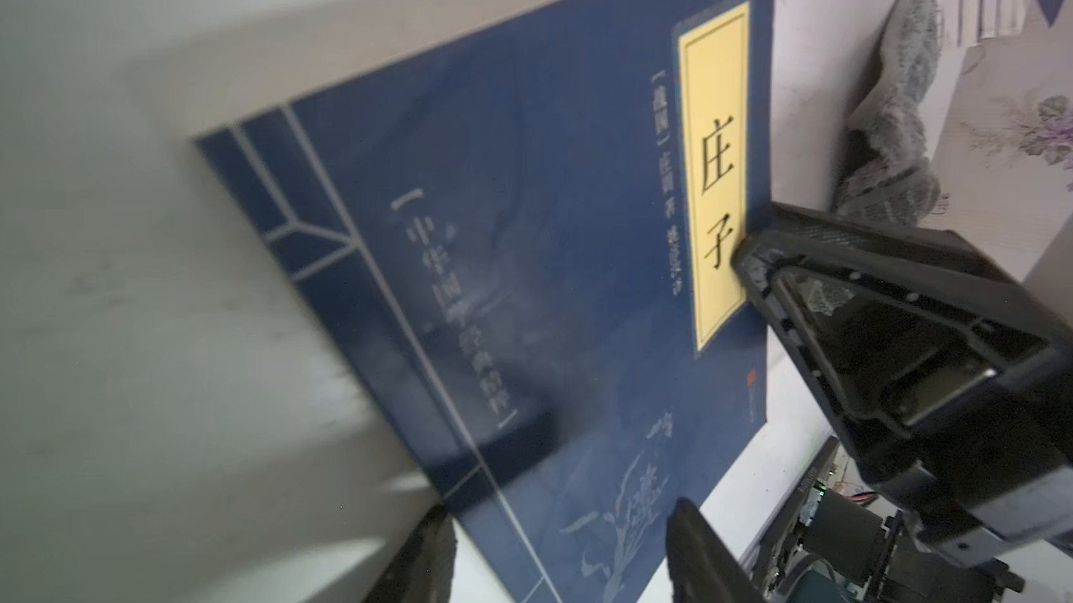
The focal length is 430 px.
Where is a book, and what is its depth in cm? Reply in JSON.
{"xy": [503, 204], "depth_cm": 7.6}
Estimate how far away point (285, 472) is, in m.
0.070
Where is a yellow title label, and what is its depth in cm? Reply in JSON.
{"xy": [714, 49], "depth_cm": 10.4}
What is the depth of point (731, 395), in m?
0.181
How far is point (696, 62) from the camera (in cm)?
10.1
